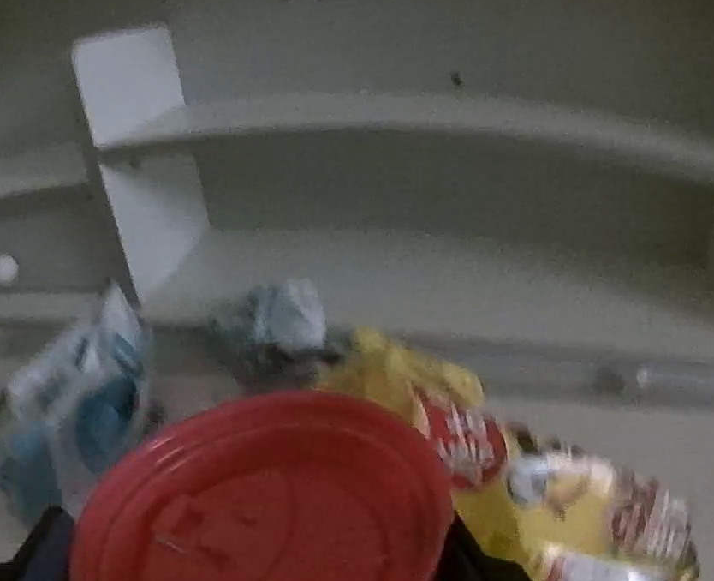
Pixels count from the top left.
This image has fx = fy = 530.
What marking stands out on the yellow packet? It has a red patch with white lettering on it.
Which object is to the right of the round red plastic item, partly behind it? A shiny yellow packet is to its right, partly behind it.
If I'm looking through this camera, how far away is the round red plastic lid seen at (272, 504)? 10.8 centimeters
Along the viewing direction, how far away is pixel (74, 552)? 8.7 centimeters
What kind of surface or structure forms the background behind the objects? A pale grey ribbed surface
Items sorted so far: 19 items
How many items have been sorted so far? 19 items have been sorted so far.
